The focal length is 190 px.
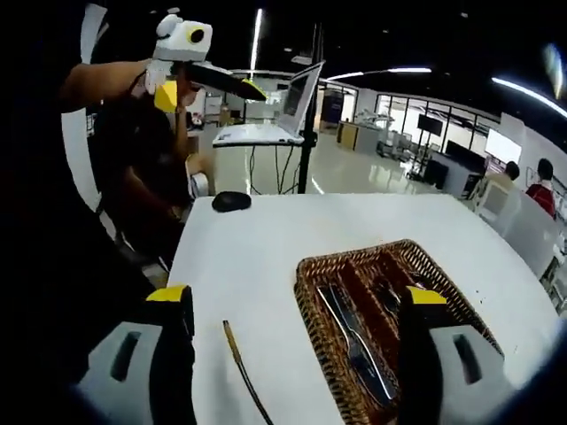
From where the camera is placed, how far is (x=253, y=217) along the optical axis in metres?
0.434

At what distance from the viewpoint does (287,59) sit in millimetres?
4454

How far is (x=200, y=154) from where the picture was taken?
793mm

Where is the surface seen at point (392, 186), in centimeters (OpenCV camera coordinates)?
(177.0, -36.5, 303.8)

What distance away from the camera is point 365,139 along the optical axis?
446.4cm

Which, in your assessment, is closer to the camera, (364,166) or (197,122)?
(197,122)

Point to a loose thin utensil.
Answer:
(241,367)

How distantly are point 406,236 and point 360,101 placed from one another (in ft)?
22.313

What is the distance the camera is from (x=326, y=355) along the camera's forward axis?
0.156 m

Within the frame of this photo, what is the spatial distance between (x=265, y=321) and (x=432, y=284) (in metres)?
0.305

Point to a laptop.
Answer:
(265,133)

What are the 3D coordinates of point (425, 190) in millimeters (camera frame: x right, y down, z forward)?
(2707, -324, 3146)

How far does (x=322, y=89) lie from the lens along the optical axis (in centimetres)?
571.0

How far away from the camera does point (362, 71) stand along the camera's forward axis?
4.268 m

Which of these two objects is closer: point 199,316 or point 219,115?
point 199,316

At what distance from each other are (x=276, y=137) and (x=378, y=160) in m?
4.561

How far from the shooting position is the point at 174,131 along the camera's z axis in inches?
26.27

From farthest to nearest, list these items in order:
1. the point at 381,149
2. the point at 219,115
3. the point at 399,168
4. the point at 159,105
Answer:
the point at 219,115 > the point at 381,149 > the point at 399,168 > the point at 159,105

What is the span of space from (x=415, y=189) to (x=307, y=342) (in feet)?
12.565
